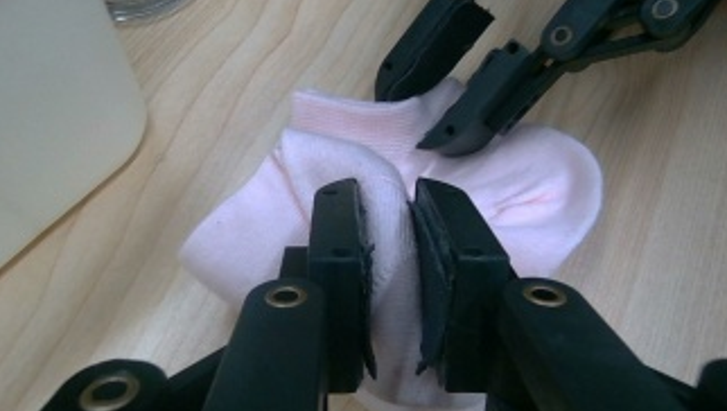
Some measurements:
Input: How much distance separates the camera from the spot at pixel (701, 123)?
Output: approximately 17.9 cm
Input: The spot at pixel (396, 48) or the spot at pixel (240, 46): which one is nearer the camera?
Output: the spot at pixel (396, 48)
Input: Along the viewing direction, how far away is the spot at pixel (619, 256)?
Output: approximately 15.2 cm
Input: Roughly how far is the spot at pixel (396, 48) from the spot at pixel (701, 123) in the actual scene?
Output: approximately 11.5 cm
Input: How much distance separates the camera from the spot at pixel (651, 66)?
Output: approximately 19.2 cm
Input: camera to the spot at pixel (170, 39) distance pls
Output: approximately 19.3 cm
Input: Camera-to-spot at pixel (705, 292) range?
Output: approximately 14.7 cm
